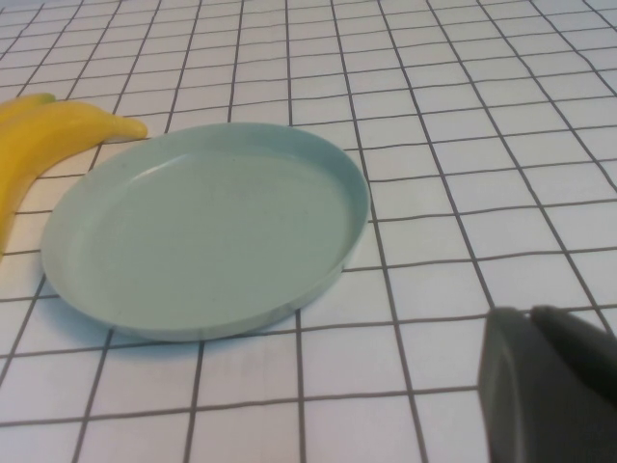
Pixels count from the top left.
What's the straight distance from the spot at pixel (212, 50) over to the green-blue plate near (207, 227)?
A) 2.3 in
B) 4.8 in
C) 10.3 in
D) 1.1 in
C

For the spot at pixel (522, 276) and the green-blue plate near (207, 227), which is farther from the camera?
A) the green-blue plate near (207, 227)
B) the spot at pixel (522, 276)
A

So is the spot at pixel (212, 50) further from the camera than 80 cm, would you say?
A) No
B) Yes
A

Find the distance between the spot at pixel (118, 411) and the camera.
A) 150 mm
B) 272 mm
B

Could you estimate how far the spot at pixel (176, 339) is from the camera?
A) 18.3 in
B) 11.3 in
B

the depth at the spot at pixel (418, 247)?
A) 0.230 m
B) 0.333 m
B

